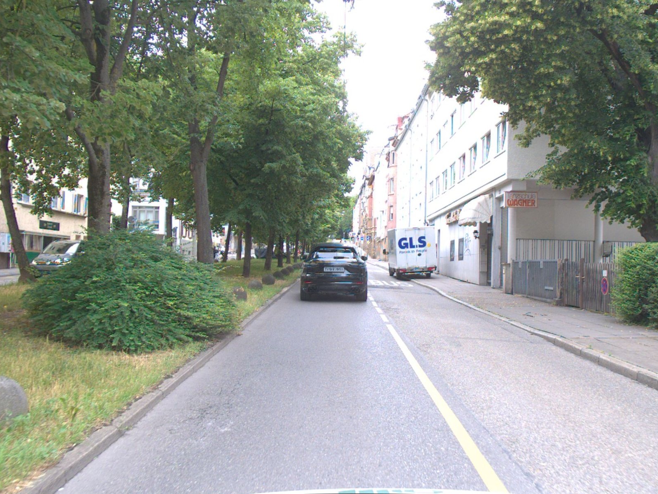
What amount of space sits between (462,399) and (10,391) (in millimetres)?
4059

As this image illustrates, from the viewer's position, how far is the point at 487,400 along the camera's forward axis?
6.72 m

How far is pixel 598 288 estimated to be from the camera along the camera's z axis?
17193 millimetres

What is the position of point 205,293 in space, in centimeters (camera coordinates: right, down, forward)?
(-182, 65, 985)

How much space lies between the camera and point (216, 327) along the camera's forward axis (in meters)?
9.63

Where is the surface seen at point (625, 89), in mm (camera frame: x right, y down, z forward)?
(8202, -4140, 18034)

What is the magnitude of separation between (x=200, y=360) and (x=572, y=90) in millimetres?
13758

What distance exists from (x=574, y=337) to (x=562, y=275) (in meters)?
8.38

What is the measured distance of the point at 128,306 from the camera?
8.59 m

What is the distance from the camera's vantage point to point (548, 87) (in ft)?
53.6

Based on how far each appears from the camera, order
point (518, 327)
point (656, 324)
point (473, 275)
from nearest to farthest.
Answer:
point (656, 324), point (518, 327), point (473, 275)

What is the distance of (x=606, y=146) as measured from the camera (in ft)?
55.0

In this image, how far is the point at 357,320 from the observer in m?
14.6

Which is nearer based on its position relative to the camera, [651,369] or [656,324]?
[651,369]

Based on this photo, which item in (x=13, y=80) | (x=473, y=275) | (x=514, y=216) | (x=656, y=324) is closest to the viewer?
(x=13, y=80)

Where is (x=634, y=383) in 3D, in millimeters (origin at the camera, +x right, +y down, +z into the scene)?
(3844, 1629, 8220)

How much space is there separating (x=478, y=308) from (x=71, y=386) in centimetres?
1486

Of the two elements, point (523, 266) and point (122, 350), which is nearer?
point (122, 350)

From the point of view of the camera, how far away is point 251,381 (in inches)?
299

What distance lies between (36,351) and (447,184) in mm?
32947

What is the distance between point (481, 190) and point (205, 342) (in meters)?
21.9

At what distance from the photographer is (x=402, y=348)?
1031 centimetres
